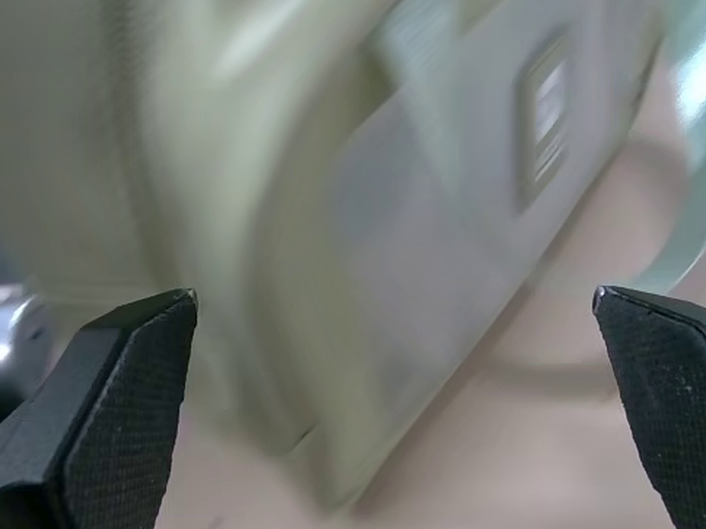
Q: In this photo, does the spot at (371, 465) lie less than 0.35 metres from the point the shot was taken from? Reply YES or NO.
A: YES
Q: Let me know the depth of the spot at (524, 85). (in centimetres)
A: 14 centimetres
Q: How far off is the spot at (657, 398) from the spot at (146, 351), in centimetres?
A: 7 centimetres
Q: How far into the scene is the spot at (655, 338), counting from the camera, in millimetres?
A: 85 millimetres
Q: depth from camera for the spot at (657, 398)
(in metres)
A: 0.08 metres
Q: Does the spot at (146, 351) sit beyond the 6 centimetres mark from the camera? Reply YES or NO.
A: YES
